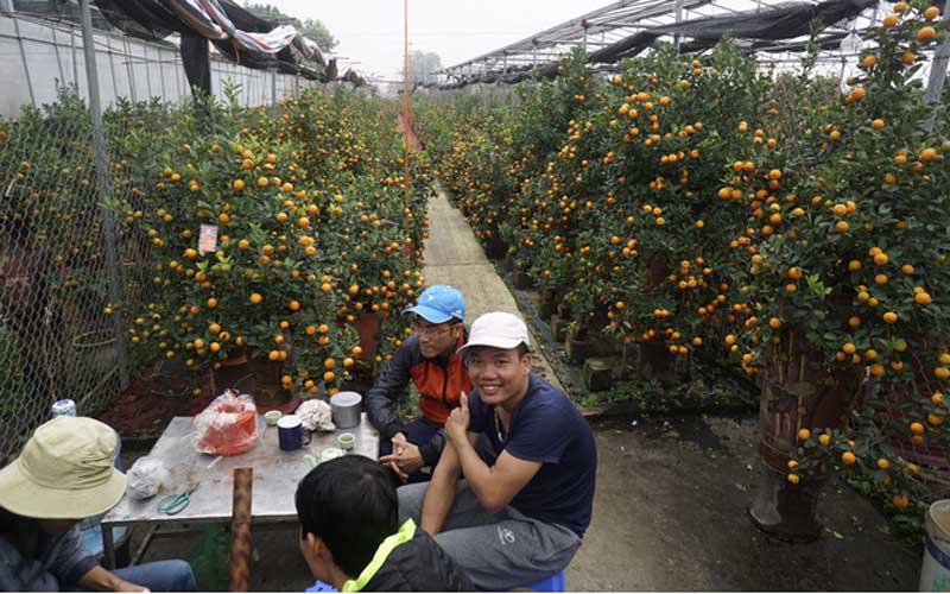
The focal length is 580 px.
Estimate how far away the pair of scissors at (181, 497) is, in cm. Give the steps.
Edge pixels: (157, 511), (199, 485)
Physical span parallel to the image plane ≈ 17.9 cm
Span in the image = √((199 − 157)² + (511 − 485)²) = 49 px
Depth = focal length × physical span / span in the image = 580 × 17.9 / 49 = 211.9 cm
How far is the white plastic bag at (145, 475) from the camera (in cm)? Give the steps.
Edge pixels: (148, 455), (148, 499)
Physical span parallel to the image plane ≈ 16.4 cm
Span in the image = 499 − 455 = 44 px
Depth = focal length × physical span / span in the image = 580 × 16.4 / 44 = 216.2 cm
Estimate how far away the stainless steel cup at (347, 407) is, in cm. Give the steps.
Edge pixels: (345, 390), (345, 429)
Physical span parallel to the image plane ≈ 18.3 cm
Span in the image = 429 − 390 = 39 px
Depth = focal length × physical span / span in the image = 580 × 18.3 / 39 = 272.2 cm
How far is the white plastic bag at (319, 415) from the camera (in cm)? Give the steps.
Edge pixels: (298, 415), (332, 415)
Physical span parallel to the image plane ≈ 15.3 cm
Span in the image = 332 − 298 = 34 px
Depth = focal length × physical span / span in the image = 580 × 15.3 / 34 = 261.0 cm
